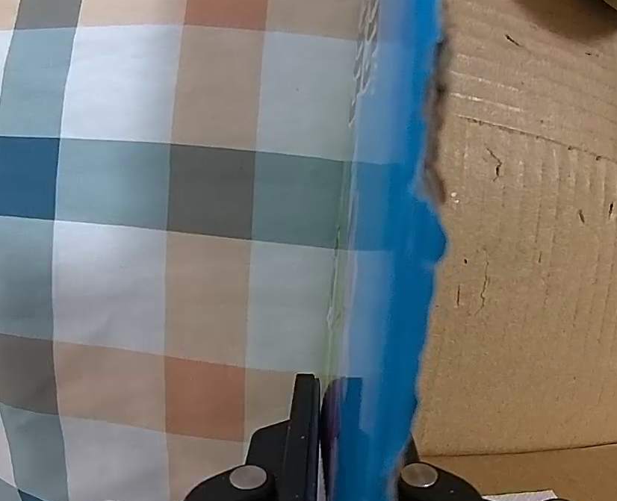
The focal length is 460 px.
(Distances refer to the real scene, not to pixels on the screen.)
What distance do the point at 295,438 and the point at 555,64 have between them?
166mm

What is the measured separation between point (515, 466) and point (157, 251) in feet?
0.52

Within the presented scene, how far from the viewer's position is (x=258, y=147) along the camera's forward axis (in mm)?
156

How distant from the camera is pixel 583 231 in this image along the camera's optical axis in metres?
0.16

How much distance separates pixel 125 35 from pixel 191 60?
3.0cm

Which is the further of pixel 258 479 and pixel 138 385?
pixel 138 385

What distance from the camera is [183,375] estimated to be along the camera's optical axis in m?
0.16

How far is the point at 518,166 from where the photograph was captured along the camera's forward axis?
0.508 ft

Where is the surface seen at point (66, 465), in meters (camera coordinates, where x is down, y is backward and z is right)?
(0.090, -0.160, -0.104)

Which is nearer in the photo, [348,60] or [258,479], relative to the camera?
[258,479]

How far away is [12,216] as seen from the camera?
0.15m

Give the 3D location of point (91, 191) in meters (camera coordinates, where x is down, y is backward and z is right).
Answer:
(-0.022, -0.154, -0.079)

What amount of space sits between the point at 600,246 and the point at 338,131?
113mm

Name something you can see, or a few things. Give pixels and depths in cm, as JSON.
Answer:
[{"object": "cardboard box", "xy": [606, 237], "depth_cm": 15.8}]

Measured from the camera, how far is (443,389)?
15.8 cm

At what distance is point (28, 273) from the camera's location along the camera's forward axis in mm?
154

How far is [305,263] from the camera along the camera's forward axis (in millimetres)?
160
